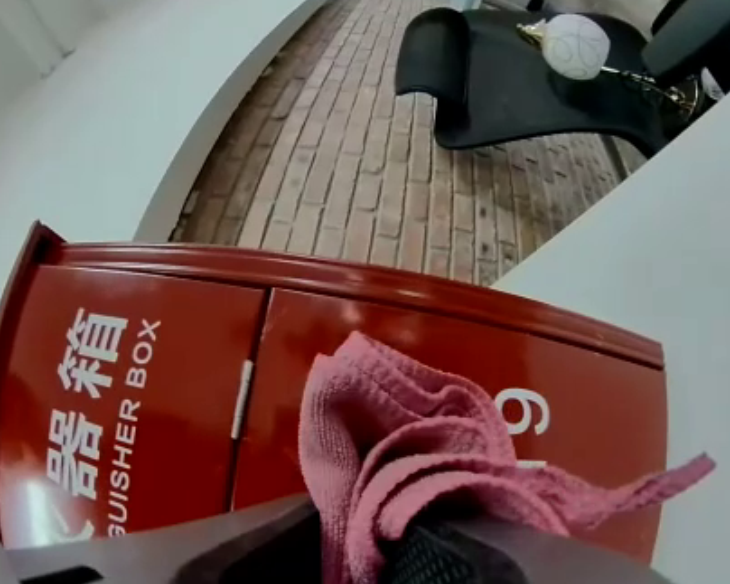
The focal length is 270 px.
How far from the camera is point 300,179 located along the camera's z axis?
2.122 ft

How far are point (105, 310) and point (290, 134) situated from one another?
2.406 ft

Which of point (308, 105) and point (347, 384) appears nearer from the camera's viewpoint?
point (347, 384)

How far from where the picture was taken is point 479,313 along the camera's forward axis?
140 millimetres

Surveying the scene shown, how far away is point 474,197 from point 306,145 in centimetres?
44.7

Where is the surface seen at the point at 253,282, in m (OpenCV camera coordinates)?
(-0.056, -0.006, 0.135)

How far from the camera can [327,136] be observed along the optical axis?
2.339 feet

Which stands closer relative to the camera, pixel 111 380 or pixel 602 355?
pixel 111 380

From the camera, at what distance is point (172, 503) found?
8.5cm

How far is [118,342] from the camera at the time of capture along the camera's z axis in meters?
0.112

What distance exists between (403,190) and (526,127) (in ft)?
1.005

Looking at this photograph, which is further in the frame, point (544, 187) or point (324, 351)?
point (544, 187)

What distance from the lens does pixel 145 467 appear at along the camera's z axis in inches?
3.53

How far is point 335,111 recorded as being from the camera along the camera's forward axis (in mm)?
759

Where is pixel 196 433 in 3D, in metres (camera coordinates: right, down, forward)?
(-0.079, 0.062, 0.101)

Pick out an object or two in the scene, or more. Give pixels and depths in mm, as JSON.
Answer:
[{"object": "pink cloth", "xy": [400, 451], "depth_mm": 82}]

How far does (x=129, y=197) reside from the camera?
43.9cm

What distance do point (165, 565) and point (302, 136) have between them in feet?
2.743
